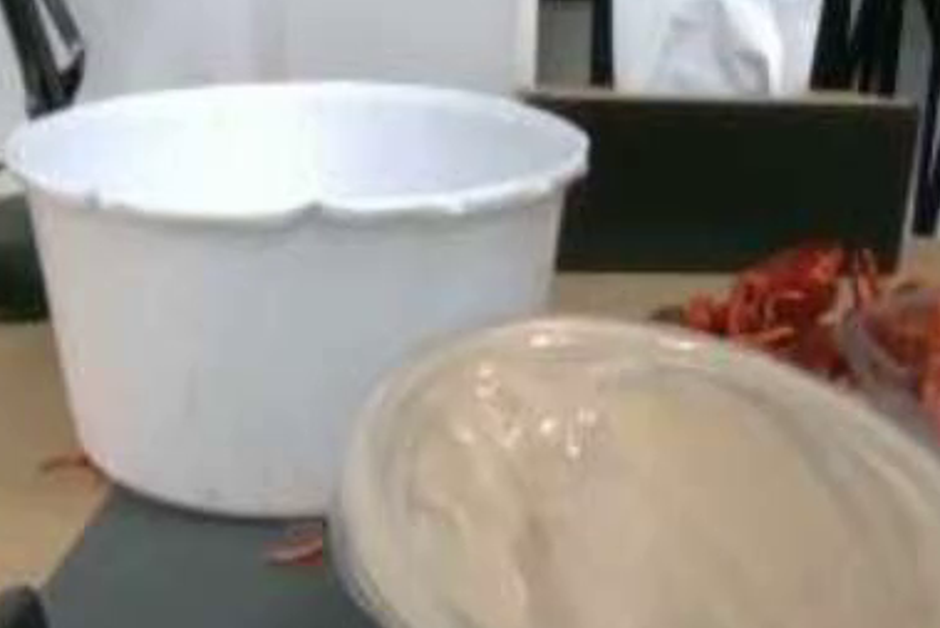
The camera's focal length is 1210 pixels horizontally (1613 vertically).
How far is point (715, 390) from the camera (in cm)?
34.0
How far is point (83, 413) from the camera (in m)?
0.447
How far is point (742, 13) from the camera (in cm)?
72.7
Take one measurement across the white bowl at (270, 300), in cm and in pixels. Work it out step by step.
Real size ≈ 17.7 cm
Opposite edges: (50, 300), (544, 300)
Apparent size = 544 − 50 = 494 px
